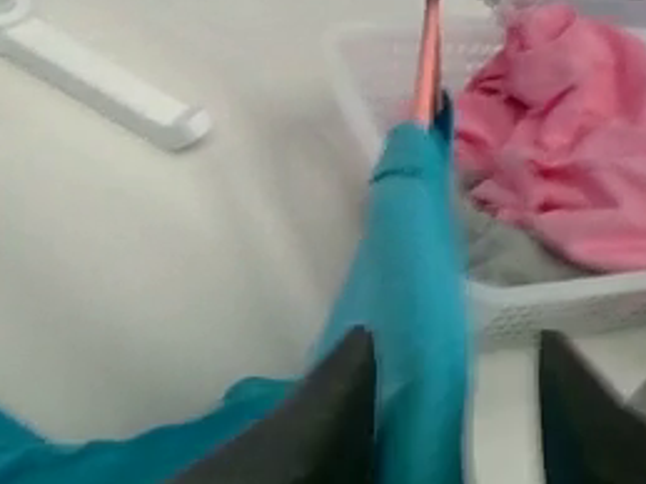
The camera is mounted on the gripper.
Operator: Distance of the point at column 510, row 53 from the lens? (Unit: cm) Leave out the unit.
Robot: 68.0
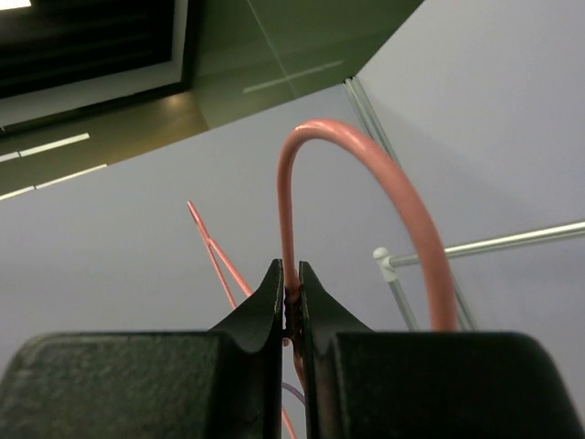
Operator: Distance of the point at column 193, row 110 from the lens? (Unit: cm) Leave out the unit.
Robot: 305.5
